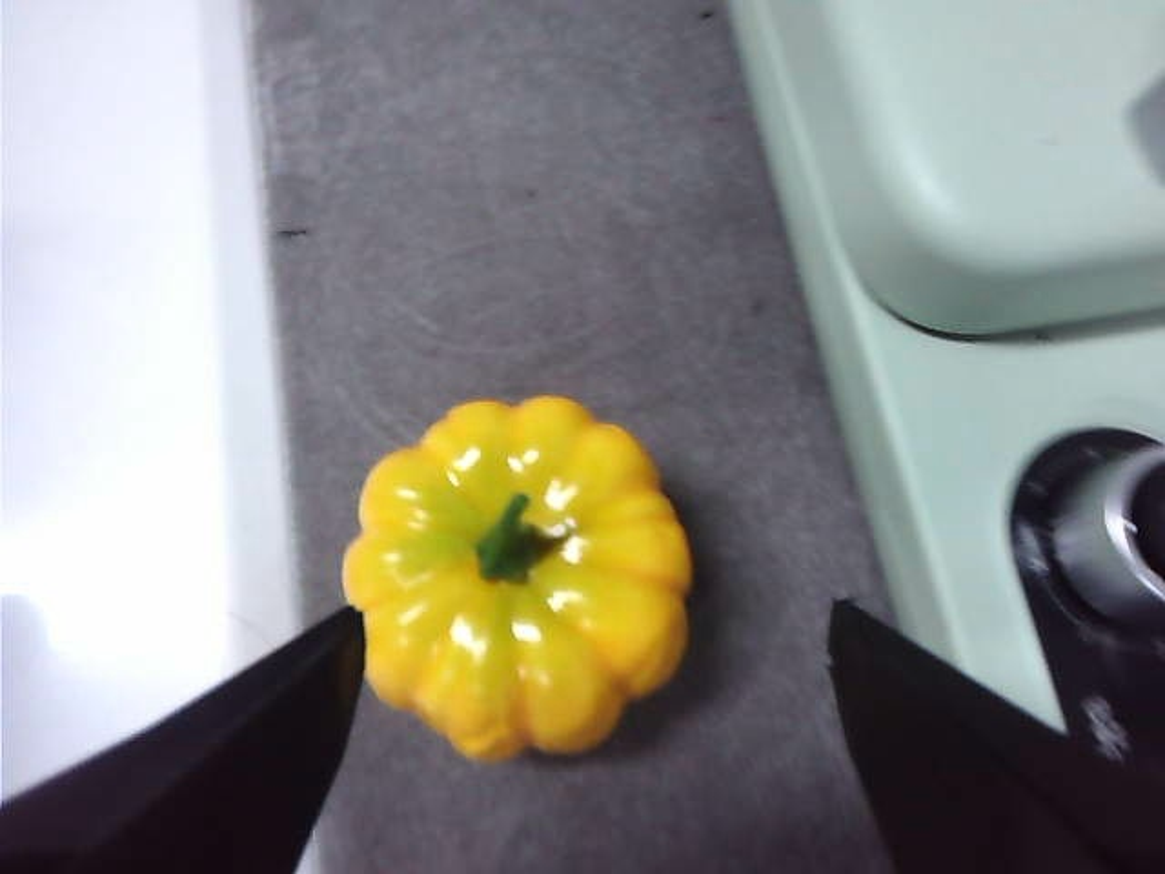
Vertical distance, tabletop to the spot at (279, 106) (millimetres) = 0
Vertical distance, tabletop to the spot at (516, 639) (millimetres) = 53
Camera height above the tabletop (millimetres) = 225
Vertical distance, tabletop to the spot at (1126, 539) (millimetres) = 76
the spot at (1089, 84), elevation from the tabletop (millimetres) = 90
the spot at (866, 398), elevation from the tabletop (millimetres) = 50
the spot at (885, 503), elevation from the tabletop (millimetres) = 46
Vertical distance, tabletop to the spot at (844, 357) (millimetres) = 46
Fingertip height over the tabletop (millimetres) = 99
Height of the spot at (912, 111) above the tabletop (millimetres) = 86
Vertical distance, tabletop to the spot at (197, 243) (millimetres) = 0
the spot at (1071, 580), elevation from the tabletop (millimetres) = 60
